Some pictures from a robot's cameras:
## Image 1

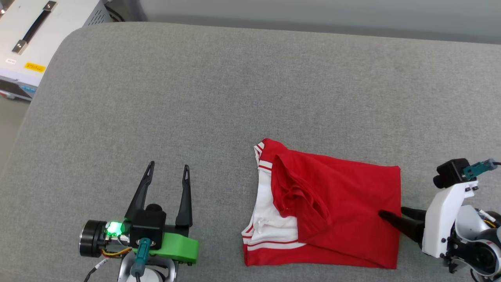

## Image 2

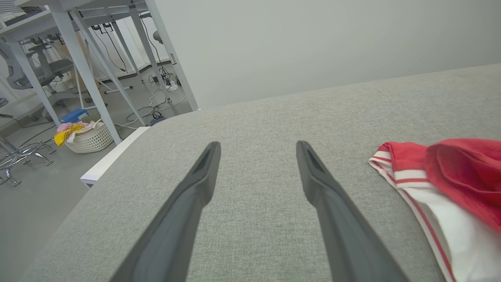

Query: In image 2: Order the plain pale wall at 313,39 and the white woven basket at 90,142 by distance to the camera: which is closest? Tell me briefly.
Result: The plain pale wall.
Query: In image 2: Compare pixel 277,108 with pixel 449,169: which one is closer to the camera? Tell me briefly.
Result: I'd say pixel 449,169.
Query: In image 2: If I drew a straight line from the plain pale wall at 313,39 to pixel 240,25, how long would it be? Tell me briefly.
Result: About 22.1cm.
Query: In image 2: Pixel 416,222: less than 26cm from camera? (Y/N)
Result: Y
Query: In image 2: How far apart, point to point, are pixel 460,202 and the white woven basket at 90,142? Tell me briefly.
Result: About 150.2cm apart.
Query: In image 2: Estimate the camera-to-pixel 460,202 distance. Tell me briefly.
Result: I'd estimate 13.8cm.
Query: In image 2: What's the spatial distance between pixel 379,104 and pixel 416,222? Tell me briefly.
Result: Best guess: 19.9cm.
